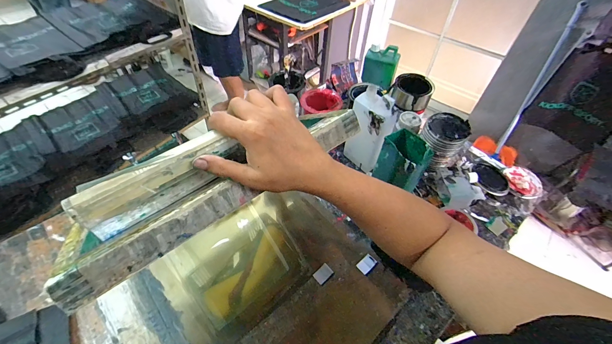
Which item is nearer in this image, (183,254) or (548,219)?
(183,254)

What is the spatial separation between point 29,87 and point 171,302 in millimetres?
924

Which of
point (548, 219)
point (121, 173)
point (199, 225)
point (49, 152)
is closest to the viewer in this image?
point (121, 173)

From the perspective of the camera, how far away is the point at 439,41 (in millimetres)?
2015

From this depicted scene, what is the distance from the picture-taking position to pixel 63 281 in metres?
0.253

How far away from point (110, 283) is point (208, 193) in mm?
125

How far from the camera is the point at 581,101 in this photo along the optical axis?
1.523 metres

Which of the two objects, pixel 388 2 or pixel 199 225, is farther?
pixel 388 2

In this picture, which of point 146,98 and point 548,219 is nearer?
point 146,98

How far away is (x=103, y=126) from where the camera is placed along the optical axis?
1.351m

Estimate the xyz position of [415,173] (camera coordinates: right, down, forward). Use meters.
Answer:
(0.223, 0.004, 0.568)

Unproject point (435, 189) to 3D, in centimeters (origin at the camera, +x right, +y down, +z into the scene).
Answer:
(34.1, 4.7, 74.1)

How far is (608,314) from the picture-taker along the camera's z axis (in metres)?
0.213

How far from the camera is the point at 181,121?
1448 millimetres

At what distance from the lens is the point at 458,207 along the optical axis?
2.213ft

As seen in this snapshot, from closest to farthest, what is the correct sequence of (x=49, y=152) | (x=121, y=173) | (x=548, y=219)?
(x=121, y=173) → (x=49, y=152) → (x=548, y=219)

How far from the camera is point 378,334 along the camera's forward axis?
541mm

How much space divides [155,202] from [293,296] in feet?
1.227

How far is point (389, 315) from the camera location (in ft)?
1.848

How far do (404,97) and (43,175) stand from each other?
1.470m

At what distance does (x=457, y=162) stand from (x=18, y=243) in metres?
1.126

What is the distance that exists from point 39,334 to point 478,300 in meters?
0.704

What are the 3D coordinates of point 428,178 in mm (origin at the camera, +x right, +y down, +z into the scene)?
(333, 18, 759)
